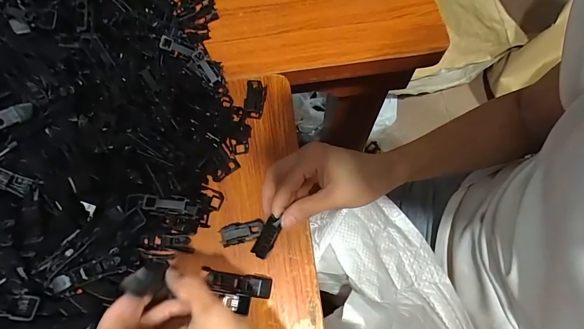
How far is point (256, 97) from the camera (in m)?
0.393
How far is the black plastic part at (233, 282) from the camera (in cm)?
33.3
